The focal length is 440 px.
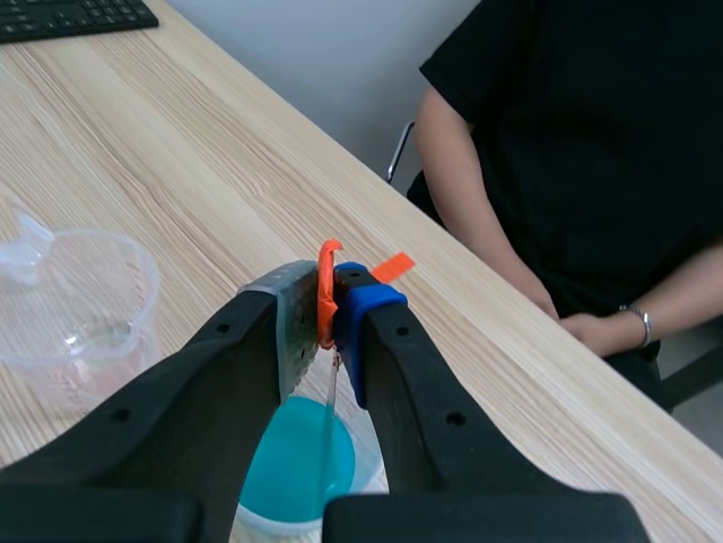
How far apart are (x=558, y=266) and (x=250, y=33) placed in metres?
0.618

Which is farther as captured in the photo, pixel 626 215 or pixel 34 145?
pixel 626 215

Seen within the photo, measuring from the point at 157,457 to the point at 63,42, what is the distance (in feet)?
2.157

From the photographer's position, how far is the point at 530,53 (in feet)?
1.805

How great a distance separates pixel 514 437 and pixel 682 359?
148.7cm

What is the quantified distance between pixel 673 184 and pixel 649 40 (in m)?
0.169

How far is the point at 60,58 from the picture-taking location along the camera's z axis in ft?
1.682

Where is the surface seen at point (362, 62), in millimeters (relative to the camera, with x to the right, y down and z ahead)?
(-12, -367, 784)

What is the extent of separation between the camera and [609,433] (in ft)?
1.190

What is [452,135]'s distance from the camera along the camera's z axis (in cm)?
63.2

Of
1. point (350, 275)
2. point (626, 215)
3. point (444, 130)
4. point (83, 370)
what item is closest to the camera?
point (350, 275)

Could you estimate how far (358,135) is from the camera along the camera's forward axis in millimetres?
896

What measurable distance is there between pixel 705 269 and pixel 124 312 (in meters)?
0.688

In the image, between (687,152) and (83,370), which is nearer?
(83,370)

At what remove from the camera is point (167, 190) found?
423 millimetres

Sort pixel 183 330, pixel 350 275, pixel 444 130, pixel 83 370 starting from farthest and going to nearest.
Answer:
pixel 444 130 > pixel 183 330 > pixel 83 370 > pixel 350 275

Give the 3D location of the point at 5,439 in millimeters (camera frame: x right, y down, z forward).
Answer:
(-221, 103, 265)

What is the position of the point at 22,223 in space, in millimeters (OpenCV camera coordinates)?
(-215, -28, 270)

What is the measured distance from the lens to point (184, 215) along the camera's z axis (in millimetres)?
408

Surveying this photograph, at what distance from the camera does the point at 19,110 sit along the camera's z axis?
17.48 inches

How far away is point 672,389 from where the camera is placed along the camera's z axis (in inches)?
43.74

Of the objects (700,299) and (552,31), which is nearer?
(552,31)

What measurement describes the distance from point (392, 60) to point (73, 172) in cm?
56.3
